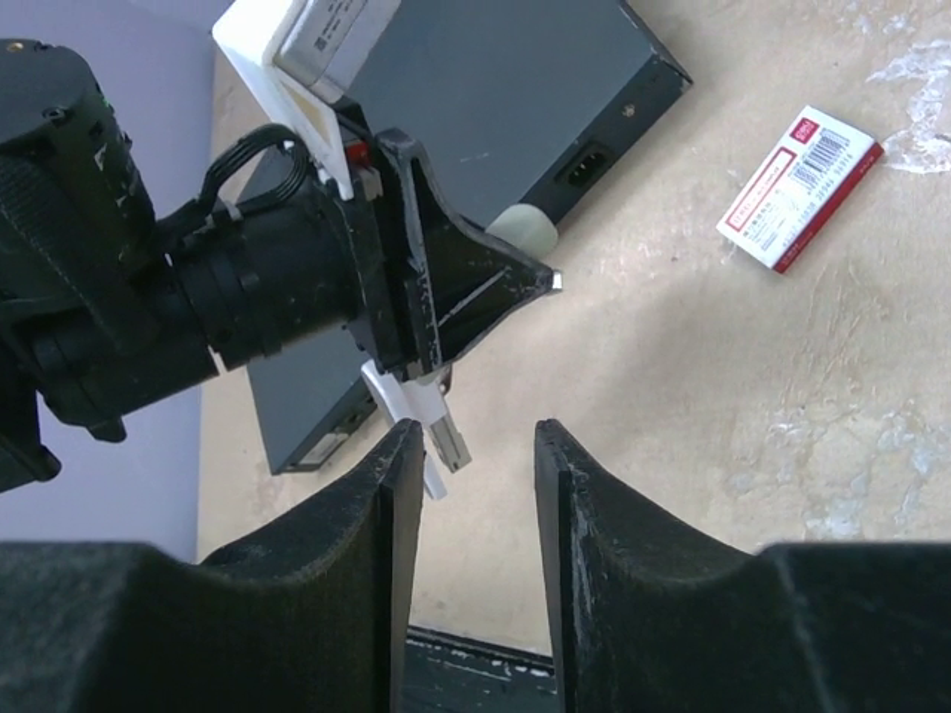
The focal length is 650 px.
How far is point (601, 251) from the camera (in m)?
0.389
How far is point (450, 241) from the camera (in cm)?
25.8
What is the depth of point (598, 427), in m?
0.381
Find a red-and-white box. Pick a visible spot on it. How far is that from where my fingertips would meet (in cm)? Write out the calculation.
Where the fingertips would meet: at (477, 433), depth ≈ 15.0 cm
Red-and-white box: at (825, 155), depth ≈ 28.9 cm
Forward = object depth − fingertip depth = 28.9 − 15.0 = 13.9 cm
Right of the fingertips ≈ 15.5 cm
Down from the fingertips ≈ -11.1 cm
Distance = √(forward² + right² + down²) = √(13.9² + 15.5² + (-11.1)²) = 23.6 cm
